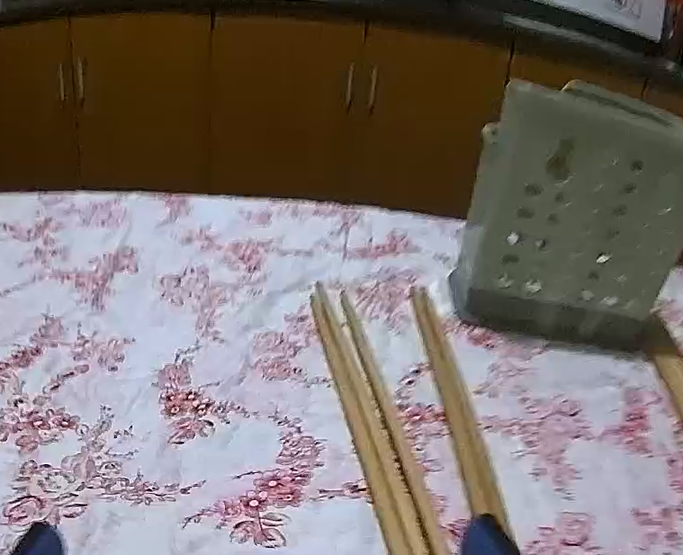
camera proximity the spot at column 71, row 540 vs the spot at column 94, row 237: spot at column 71, row 540
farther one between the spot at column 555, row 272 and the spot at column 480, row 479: spot at column 555, row 272
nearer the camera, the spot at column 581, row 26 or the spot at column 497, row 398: spot at column 497, row 398
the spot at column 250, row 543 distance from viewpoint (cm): 18.2
